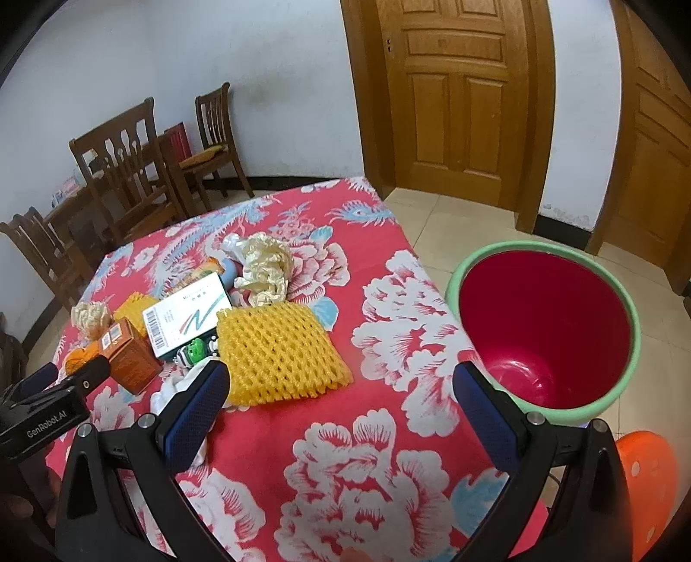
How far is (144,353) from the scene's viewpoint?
0.181 metres

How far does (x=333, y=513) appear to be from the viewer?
0.374 ft

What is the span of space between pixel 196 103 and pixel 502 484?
237.5 centimetres

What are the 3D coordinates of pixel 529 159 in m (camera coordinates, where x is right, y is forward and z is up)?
(0.909, 0.953, 0.622)

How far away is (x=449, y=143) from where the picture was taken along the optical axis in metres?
1.246

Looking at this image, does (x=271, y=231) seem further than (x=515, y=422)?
Yes

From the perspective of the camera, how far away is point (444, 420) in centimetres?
14.8

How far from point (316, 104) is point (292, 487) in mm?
1618

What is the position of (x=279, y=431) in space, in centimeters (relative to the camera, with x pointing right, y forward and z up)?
(-4.3, 15.7, -9.8)

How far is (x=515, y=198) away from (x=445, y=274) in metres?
0.764

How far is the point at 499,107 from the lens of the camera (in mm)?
948

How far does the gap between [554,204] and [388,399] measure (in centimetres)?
137.0

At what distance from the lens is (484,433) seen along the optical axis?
0.074 meters

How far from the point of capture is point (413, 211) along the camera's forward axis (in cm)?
138.2

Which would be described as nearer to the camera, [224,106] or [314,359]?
[314,359]

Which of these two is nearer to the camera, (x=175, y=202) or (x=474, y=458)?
(x=474, y=458)

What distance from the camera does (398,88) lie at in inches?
45.35
